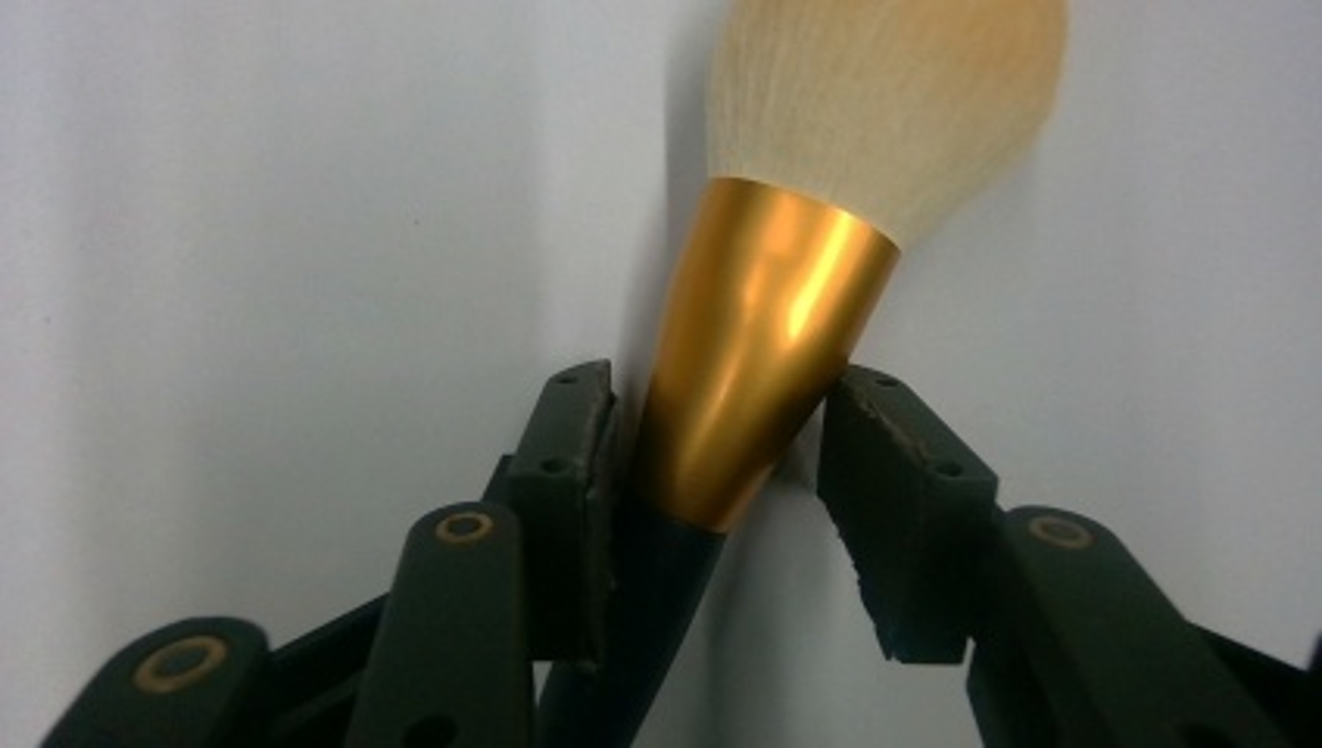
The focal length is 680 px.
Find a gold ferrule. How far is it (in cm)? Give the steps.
Location: (787, 263)
Opposite edges: (664, 508), (813, 200)
Size in the image = sqrt((813 - 664)^2 + (508 - 200)^2) = 342 px
True size: about 4.4 cm
Distance = focal length * true size / size in the image = 680 * 4.4 / 342 = 8.7 cm
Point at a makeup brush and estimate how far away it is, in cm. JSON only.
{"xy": [877, 98], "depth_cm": 8.4}
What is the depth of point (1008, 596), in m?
0.06
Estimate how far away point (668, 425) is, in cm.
9.0
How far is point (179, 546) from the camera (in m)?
0.11
